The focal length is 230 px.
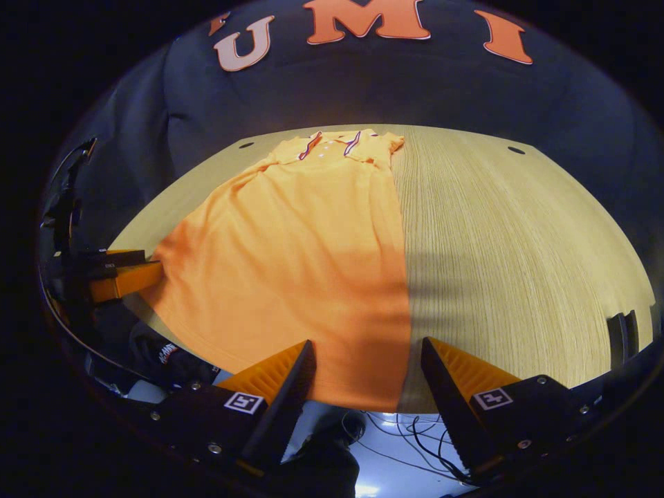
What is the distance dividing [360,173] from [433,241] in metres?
0.172

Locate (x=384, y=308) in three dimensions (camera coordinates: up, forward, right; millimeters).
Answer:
(-50, 155, 38)

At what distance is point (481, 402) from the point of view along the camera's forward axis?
50 millimetres

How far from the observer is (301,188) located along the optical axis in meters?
0.295

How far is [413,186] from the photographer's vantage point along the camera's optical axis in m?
0.278

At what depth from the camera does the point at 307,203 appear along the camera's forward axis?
26.7 centimetres

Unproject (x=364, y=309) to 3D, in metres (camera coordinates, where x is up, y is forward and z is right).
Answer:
(-0.051, 0.158, 0.024)

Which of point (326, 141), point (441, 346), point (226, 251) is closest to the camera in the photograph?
point (441, 346)

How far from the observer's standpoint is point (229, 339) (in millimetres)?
153

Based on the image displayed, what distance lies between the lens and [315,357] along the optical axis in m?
0.135

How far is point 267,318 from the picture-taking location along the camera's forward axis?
16.5 cm

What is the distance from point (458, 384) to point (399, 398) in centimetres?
5.1

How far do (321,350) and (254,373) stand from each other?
55mm

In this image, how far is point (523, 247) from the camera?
0.168 meters

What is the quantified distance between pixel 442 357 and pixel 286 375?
0.088 metres

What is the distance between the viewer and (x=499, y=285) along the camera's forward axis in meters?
0.147

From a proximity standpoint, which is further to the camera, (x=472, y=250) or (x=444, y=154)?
(x=444, y=154)

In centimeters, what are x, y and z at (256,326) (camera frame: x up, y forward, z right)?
(-6.8, 16.1, -6.2)

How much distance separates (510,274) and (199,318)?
0.942 feet

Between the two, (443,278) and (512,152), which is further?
(512,152)

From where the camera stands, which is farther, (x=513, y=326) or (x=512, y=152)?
(x=512, y=152)

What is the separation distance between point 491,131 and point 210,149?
1061 millimetres

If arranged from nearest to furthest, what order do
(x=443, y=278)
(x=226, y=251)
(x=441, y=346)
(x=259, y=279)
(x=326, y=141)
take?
(x=441, y=346), (x=443, y=278), (x=259, y=279), (x=226, y=251), (x=326, y=141)
